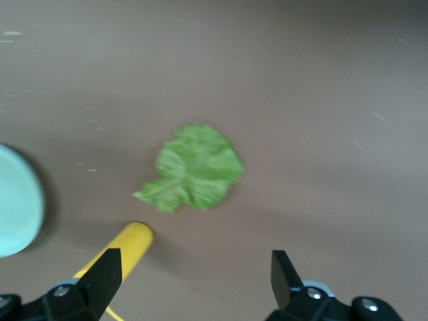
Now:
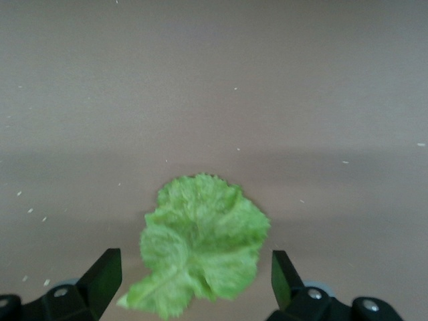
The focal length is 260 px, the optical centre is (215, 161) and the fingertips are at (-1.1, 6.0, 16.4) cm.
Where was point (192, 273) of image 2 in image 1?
[184, 188]
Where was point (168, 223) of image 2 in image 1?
[177, 151]
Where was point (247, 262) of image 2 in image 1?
[220, 187]
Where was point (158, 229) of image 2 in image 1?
[169, 152]
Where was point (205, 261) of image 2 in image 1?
[194, 181]
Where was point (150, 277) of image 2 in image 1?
[158, 181]
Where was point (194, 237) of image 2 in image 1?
[191, 165]
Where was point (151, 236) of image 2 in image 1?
[164, 155]
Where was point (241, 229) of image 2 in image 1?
[222, 166]
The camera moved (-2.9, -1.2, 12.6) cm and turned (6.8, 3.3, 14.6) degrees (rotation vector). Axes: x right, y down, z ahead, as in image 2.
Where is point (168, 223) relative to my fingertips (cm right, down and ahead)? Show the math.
In image 1: (177, 151)
Lens distortion: small
With the camera's turn undone = (177, 151) rotated by (-6.8, -3.3, -14.6) degrees = (164, 194)
Shift in y = 194 - 223 = -29 px
Pixels from centre = 194 - 161 = 33 px
Depth = (focal length × move down - pixels from centre × move ahead) / shift = (260 × (-1.2) - 33 × 12.6) / (-29) = (-312 - 415.8) / (-29) = -727.8 / (-29) = 25.1 cm
Right of the camera = (x - centre x) × depth / focal length = (168 - 215) × 25.1 / 260 = -4.5 cm
Down from the camera = (y - centre y) × depth / focal length = (223 - 161) × 25.1 / 260 = 6.0 cm
Offset = (right, down, depth) - fingertips = (-4.5, 6.0, 25.1) - (-1.1, 6.0, 16.4) = (-3.4, 0.0, 8.7) cm
Would the fingertips close on that exact spot? no
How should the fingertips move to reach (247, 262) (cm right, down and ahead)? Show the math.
In image 1: (220, 187)
Lens distortion: small
With the camera's turn undone = (220, 187) rotated by (-6.8, -3.3, -14.6) degrees = (216, 218)
Shift in y = 218 - 262 = -44 px
Pixels from centre = 218 - 161 = 57 px
Depth = (focal length × move down - pixels from centre × move ahead) / shift = (260 × (-1.2) - 57 × 12.6) / (-44) = (-312 - 718.2) / (-44) = -1030.2 / (-44) = 23.4 cm
Right of the camera = (x - centre x) × depth / focal length = (247 - 215) × 23.4 / 260 = 2.9 cm
Down from the camera = (y - centre y) × depth / focal length = (262 - 161) × 23.4 / 260 = 9.1 cm
Offset = (right, down, depth) - fingertips = (2.9, 9.1, 23.4) - (-1.1, 6.0, 16.4) = (4.0, 3.1, 7.0) cm
Would the fingertips close on that exact spot? no
